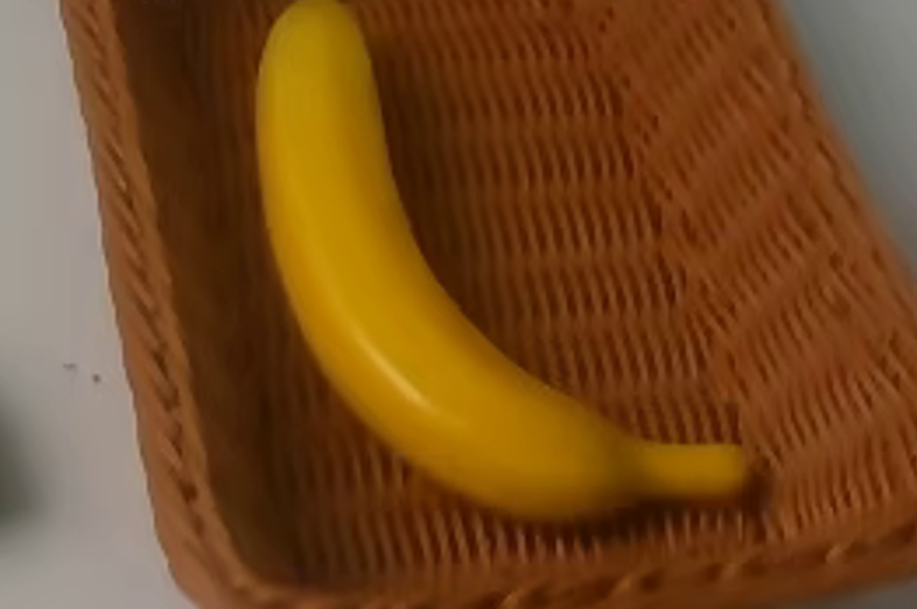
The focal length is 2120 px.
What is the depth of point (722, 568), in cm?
47.7
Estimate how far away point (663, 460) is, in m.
0.536
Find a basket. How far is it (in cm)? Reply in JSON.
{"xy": [624, 176], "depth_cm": 62.1}
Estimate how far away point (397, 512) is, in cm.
54.3
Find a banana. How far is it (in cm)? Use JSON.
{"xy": [439, 393], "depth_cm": 52.4}
